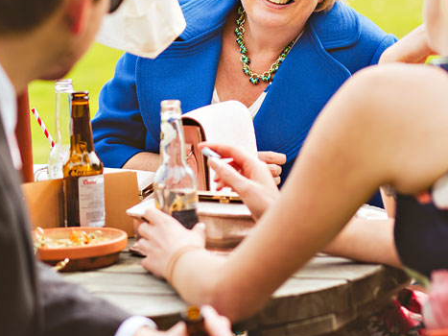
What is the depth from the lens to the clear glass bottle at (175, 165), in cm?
215.6
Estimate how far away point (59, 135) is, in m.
2.531
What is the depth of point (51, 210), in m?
2.373
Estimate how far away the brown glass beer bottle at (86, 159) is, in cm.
230.1
